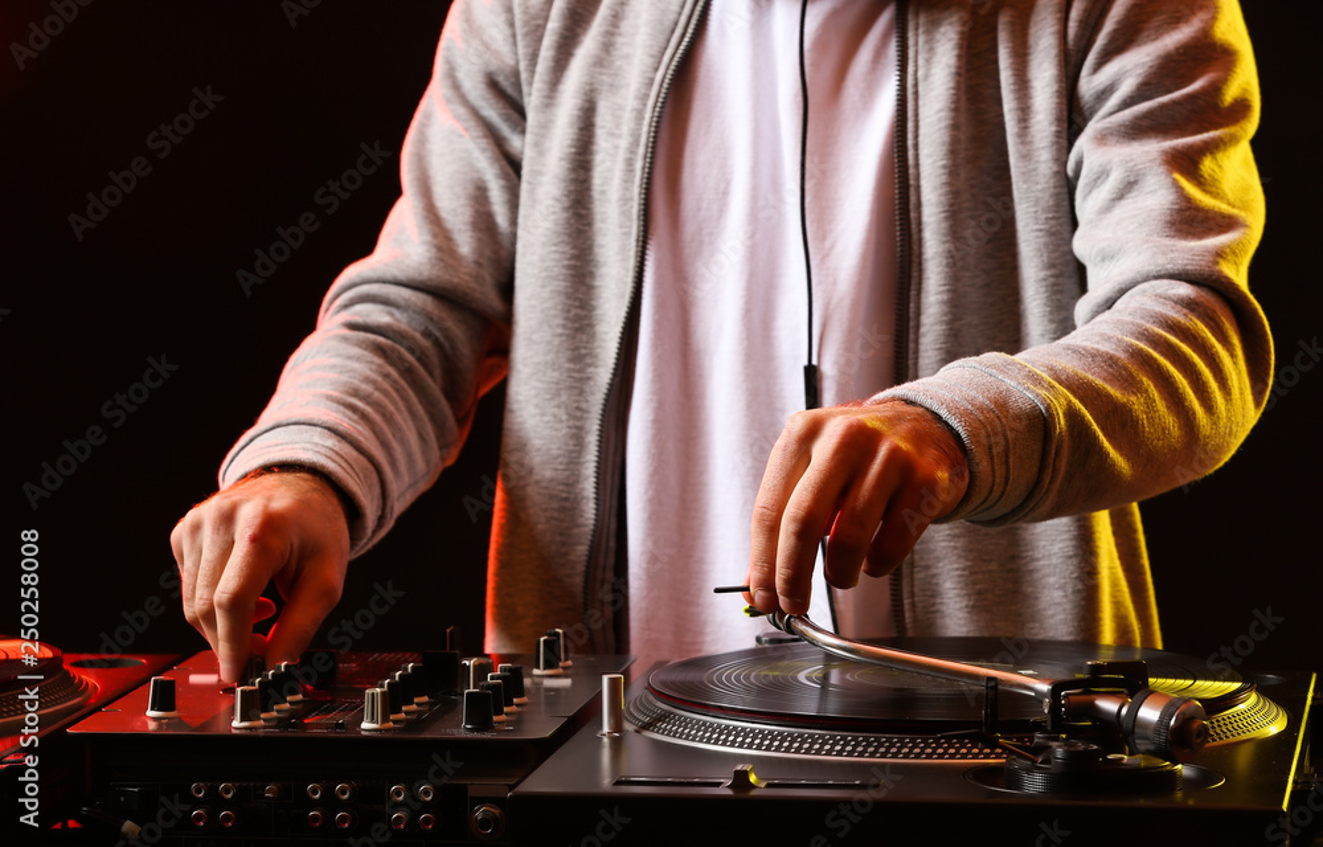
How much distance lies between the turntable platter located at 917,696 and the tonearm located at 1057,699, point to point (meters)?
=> approx. 0.111 meters
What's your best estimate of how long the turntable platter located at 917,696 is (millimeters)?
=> approx. 343 millimeters
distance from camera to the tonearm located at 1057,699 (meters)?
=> approx. 0.907 meters
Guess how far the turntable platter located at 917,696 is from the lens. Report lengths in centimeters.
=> approx. 100.3 centimeters
